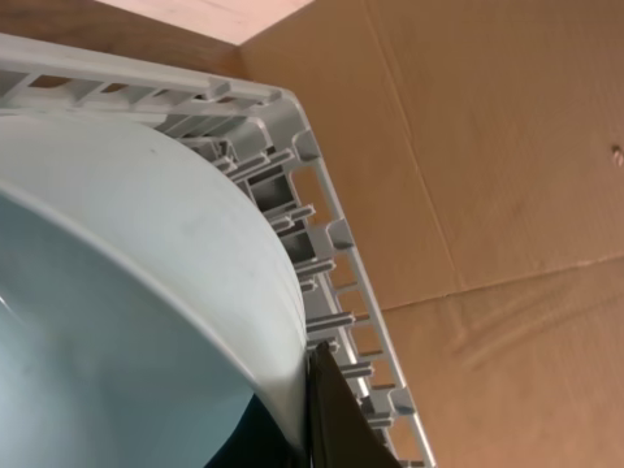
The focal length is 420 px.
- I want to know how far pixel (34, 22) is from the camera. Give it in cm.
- Around 28.7 centimetres.
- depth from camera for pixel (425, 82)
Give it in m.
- I'd estimate 0.503 metres.
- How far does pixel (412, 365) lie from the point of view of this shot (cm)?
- 60.2 centimetres, roughly.
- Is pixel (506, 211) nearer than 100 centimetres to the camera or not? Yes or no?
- Yes
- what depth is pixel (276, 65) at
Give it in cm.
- The depth is 55.9 centimetres.
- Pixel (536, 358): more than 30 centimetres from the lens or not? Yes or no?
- Yes
